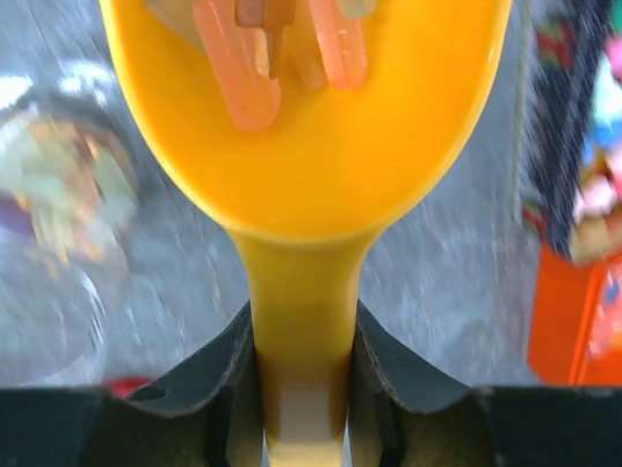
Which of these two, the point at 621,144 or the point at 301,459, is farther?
the point at 621,144

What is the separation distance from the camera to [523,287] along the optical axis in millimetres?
368

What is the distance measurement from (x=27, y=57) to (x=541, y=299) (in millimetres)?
382

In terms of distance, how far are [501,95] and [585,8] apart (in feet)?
0.217

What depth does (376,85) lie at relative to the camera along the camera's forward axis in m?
0.069

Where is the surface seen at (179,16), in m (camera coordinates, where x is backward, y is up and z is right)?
(-0.065, 0.031, -0.019)

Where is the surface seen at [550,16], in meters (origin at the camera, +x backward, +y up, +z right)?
(-0.234, 0.112, 0.124)

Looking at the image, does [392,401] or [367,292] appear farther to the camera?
[367,292]

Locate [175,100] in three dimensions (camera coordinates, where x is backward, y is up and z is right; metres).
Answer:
(-0.070, 0.020, -0.021)

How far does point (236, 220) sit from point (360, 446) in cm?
5.6

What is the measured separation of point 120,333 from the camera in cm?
28.6

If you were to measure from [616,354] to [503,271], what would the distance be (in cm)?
18.9

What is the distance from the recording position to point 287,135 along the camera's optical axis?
72 millimetres

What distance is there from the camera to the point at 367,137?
7.1 centimetres

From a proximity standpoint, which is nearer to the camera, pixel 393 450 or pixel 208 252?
pixel 393 450

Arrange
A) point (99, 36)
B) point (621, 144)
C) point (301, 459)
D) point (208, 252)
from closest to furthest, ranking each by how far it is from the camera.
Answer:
point (301, 459) → point (99, 36) → point (208, 252) → point (621, 144)

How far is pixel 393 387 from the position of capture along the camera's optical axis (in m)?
0.079

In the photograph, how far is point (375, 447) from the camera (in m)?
0.073

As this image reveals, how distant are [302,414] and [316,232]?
0.054 m

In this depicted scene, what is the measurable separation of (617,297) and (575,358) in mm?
88

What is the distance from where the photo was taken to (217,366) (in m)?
0.090

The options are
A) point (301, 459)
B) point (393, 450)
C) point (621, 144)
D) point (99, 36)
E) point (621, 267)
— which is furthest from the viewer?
point (621, 267)

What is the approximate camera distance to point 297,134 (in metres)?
0.072
